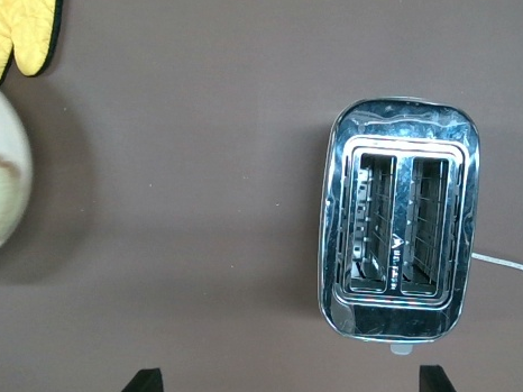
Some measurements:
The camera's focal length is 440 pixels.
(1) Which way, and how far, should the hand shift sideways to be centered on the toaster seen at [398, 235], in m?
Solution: Compared with the fingertips, the toaster seen at [398, 235] sits off to the side by 0.092 m to the right.
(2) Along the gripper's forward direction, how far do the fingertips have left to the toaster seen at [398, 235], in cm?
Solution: Moving straight along its axis, the tool tip reaches the level of the toaster seen at [398, 235] after 27.4 cm.
